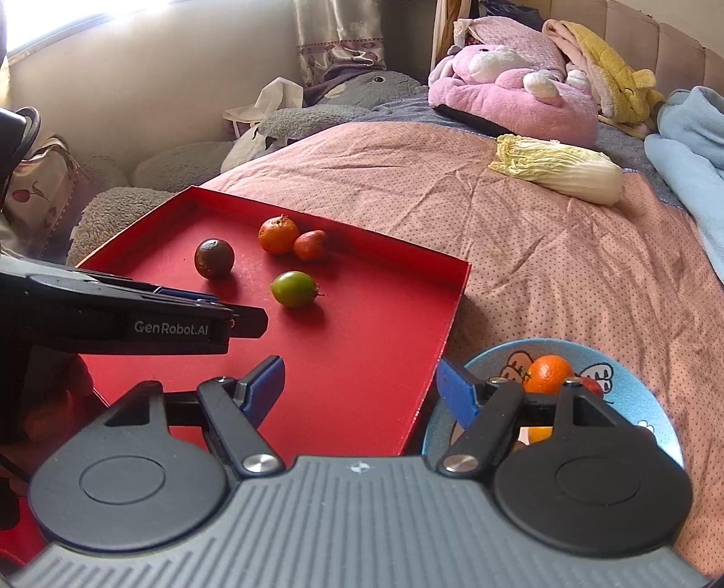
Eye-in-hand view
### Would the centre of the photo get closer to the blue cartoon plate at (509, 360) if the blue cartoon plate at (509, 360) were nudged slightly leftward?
Yes

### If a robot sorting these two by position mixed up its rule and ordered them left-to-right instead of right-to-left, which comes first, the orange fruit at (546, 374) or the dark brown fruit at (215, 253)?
The dark brown fruit

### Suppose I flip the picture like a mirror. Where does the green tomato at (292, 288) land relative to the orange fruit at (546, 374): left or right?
Right

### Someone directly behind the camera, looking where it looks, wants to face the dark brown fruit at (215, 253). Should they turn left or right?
Left

